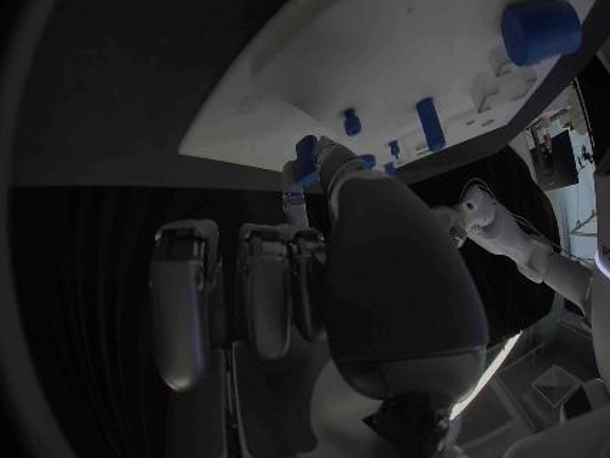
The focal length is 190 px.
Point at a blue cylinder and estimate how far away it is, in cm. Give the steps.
Position in the image: (434, 135)
Opposite edges: (424, 100), (438, 149)
Apparent size = √((438 − 424)² + (149 − 100)²) = 51 px
Real size ≈ 3.7 cm
Depth = focal length × real size ÷ apparent size = 190 × 3.7 ÷ 51 = 13.8 cm
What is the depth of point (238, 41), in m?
0.08
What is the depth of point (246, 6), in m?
0.07
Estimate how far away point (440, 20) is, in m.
0.07
